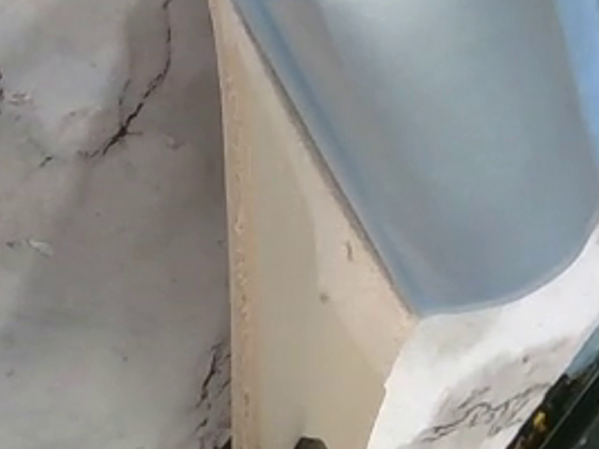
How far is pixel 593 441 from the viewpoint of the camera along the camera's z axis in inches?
10.53

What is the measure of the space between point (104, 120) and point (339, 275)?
55mm

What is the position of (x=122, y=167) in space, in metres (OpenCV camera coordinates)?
(-0.031, -0.010, 0.156)

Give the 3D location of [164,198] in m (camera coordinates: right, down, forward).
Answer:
(-0.024, -0.004, 0.162)

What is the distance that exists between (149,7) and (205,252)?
46mm

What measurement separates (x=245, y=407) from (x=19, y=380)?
5.9 centimetres

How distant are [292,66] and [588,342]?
15.7 cm

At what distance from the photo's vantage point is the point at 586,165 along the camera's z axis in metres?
0.177

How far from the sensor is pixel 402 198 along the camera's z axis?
16.1 centimetres

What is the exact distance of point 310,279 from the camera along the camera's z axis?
16.5cm

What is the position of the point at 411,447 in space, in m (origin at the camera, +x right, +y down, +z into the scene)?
(0.029, 0.058, 0.223)

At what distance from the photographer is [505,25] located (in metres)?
0.148

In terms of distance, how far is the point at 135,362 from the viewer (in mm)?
172

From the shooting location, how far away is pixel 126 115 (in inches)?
6.02

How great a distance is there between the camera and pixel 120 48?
0.148m

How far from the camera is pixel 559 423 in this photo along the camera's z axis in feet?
0.880
